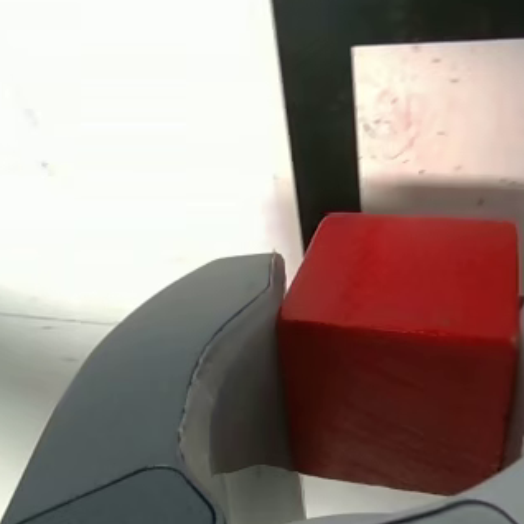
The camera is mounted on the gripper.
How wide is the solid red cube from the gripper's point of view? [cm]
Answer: 3.8 centimeters
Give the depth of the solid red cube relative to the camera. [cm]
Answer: 10.7 centimeters
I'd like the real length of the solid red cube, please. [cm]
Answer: 5.4 centimeters
